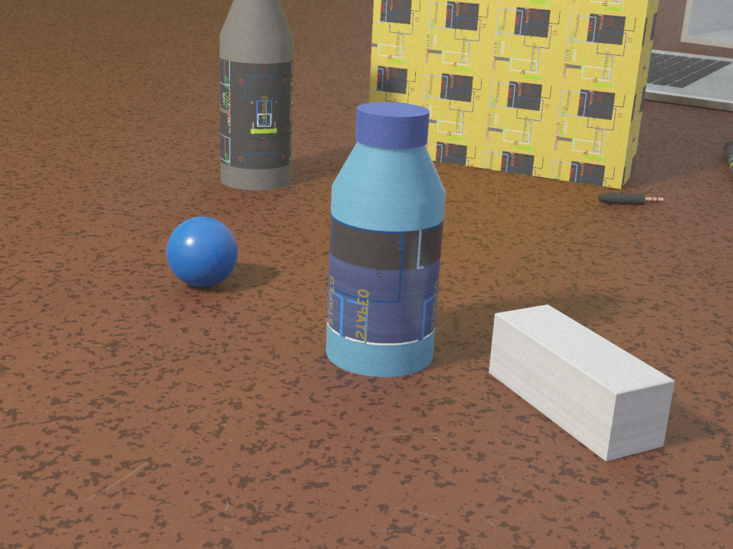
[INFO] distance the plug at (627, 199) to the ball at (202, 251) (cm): 33
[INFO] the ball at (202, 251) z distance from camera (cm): 48
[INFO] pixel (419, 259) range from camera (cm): 40
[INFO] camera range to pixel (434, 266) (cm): 41
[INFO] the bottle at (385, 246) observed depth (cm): 40
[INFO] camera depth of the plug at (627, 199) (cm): 68
